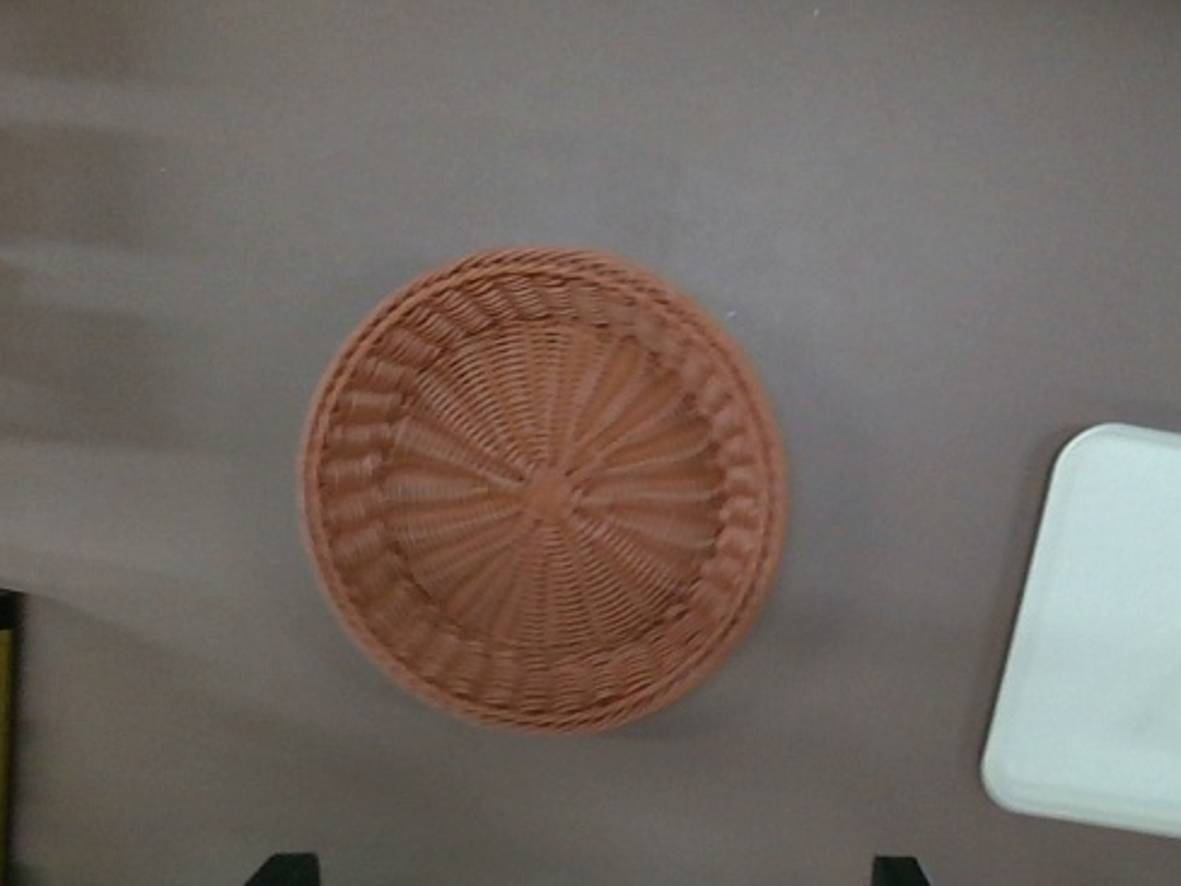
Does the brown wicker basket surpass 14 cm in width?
Yep
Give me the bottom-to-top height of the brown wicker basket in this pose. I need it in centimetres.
About 6.1 cm
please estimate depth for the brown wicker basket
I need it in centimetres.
About 60.3 cm
